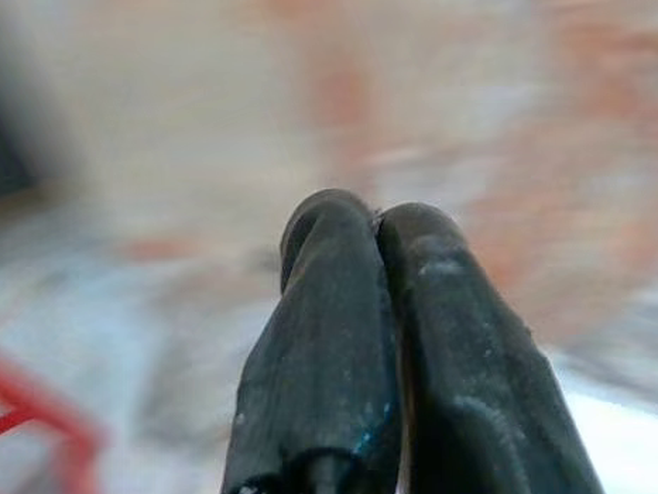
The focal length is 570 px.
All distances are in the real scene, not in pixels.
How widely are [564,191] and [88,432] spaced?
796mm

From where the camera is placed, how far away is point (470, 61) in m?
0.33

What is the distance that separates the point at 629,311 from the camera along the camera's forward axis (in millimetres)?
745

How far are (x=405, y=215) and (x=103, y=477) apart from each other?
0.91 metres

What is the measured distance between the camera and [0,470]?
86.6cm

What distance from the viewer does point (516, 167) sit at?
400 mm

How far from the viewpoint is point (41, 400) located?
2.721 feet

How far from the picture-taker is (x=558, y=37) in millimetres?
345

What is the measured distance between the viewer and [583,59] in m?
0.37

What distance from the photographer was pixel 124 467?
2.838 ft

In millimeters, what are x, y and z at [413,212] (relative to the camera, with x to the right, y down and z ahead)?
(13, -5, 86)

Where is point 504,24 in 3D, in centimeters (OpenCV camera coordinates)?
(10.1, -12.8, 32.1)

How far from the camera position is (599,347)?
76.1 cm

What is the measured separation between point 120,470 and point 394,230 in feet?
2.98

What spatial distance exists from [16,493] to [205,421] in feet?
0.91

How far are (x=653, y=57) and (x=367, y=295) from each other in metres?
0.43

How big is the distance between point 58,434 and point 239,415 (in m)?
0.91

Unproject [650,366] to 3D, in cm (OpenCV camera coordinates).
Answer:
(46.2, 17.2, 80.4)
